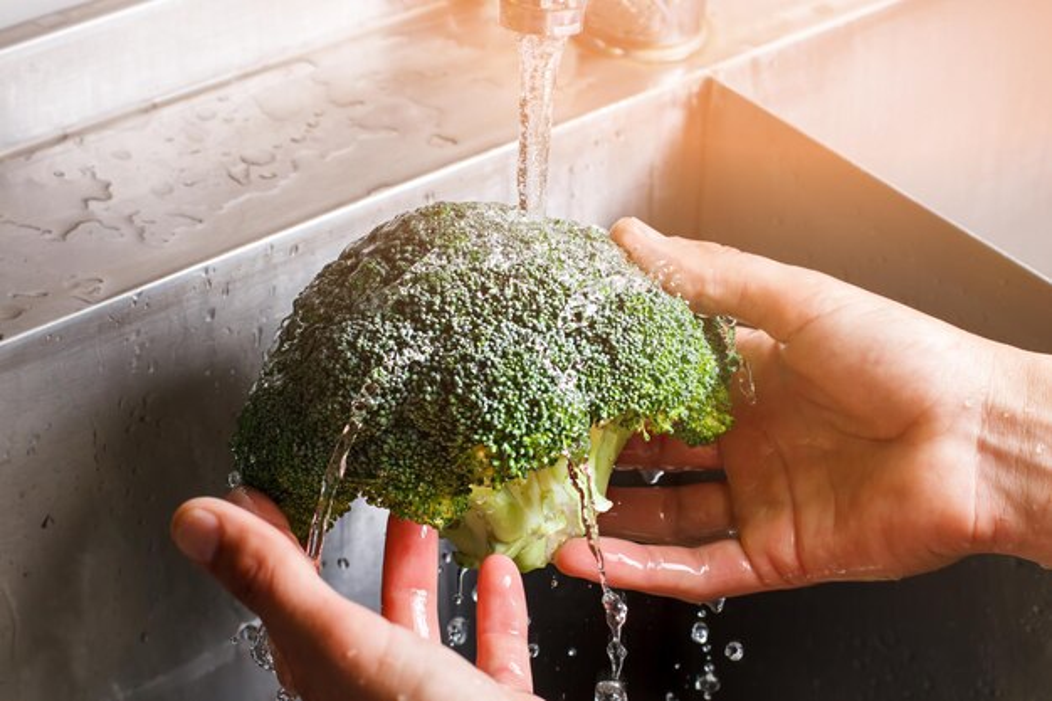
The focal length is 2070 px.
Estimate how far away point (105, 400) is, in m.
0.691
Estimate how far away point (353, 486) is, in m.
0.654
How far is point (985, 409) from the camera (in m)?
0.704
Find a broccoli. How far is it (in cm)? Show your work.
Location: (481, 375)
Edges: (244, 411), (728, 340)
Size in pixels = sqrt((728 - 244)^2 + (411 - 340)^2) = 489 px
Physical size ≈ 15.5 cm
Distance = focal length * physical size / size in pixels = 2070 * 15.5 / 489 = 65.6 cm
